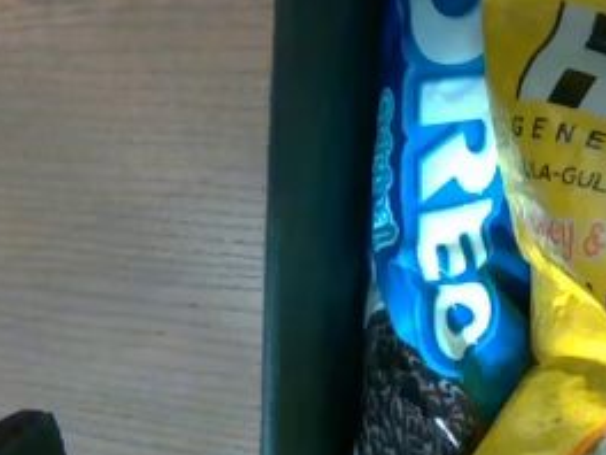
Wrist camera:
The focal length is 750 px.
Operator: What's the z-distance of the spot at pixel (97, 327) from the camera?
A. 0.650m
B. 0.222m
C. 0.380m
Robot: B
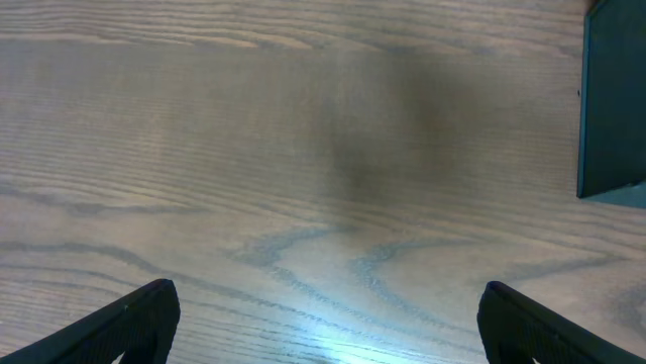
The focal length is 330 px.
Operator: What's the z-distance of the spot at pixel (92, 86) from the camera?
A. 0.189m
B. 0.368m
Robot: B
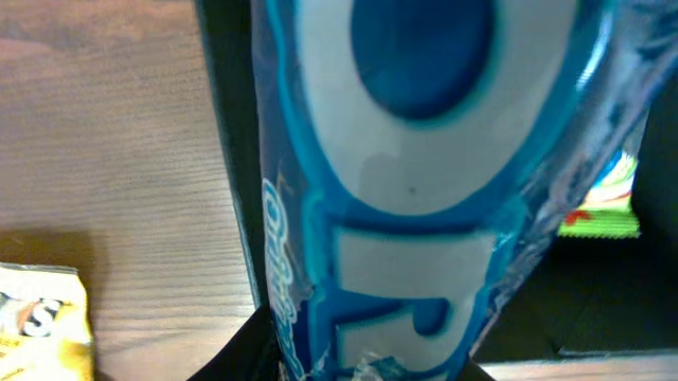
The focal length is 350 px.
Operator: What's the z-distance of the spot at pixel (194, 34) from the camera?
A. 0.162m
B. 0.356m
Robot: A
